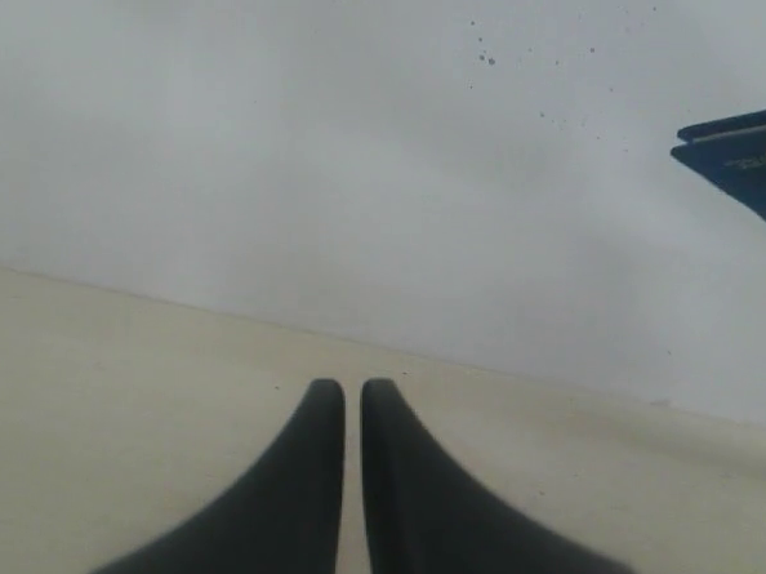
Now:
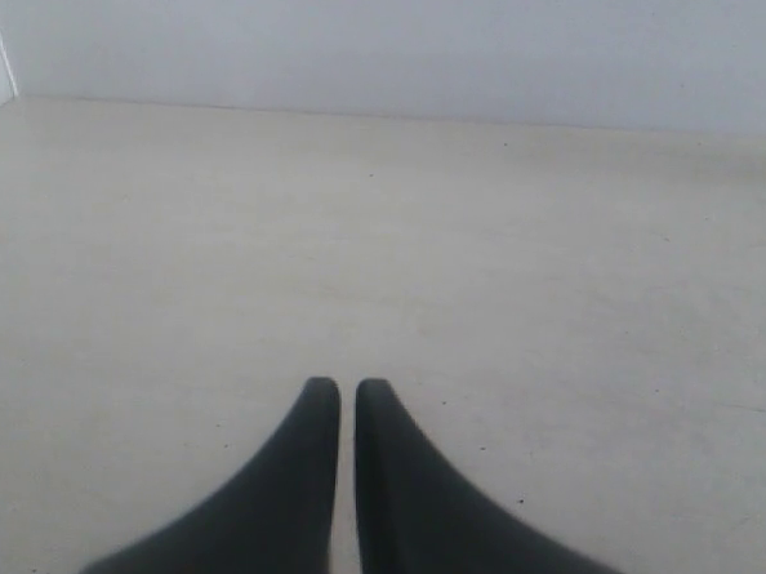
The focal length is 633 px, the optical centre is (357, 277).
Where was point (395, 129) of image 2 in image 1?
[304, 346]
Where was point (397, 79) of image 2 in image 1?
[314, 301]
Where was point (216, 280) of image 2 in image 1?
[96, 482]
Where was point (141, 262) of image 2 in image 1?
[20, 449]
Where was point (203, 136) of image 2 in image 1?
[116, 320]
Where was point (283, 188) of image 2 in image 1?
[186, 389]
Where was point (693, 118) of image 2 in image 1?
[562, 384]
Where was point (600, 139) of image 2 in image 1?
[483, 390]
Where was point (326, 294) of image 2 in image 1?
hidden
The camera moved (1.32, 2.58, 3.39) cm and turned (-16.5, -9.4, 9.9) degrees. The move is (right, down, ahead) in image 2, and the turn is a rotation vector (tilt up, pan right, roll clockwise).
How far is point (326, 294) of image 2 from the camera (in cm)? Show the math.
In image 1: hidden, so can't triangulate
Depth by eye ~ 42.5 cm
